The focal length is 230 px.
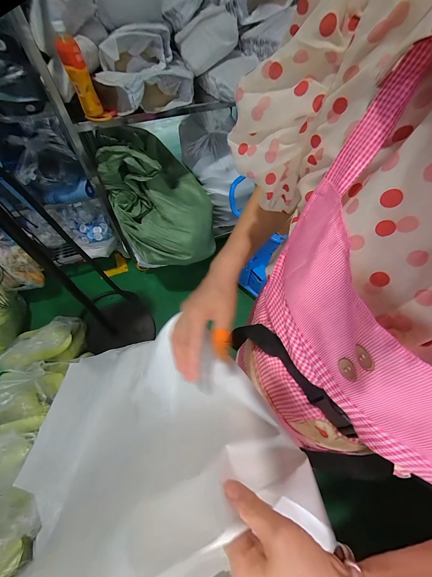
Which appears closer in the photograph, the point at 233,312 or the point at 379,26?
the point at 379,26

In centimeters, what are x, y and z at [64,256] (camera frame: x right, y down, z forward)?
(-93.0, -19.6, 140.4)

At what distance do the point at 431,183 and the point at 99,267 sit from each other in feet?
5.084

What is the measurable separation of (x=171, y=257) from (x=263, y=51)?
0.877 meters

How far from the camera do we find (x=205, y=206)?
3.530 ft

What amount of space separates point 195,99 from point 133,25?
0.275 m

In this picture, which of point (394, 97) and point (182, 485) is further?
point (182, 485)

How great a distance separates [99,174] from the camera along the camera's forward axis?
0.989 metres

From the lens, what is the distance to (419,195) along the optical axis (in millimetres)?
133

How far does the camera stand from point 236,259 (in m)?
0.334

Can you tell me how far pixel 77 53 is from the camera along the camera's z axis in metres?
0.752

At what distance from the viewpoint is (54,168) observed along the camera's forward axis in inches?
43.57

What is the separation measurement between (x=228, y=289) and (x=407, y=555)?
0.958 feet

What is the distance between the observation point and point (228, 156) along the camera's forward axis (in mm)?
1119

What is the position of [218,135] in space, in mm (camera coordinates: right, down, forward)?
(14, -870, 1308)

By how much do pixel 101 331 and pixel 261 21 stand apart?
1520 millimetres

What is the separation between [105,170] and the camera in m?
0.968

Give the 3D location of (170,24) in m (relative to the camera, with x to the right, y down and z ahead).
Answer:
(-0.180, -1.037, 0.901)

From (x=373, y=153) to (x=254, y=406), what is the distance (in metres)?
0.282

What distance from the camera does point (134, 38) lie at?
753 mm

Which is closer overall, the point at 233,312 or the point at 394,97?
the point at 394,97

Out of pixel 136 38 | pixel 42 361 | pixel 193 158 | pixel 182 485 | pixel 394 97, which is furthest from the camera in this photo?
pixel 193 158

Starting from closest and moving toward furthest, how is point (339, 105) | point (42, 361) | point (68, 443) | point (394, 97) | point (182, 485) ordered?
point (394, 97) → point (339, 105) → point (182, 485) → point (68, 443) → point (42, 361)
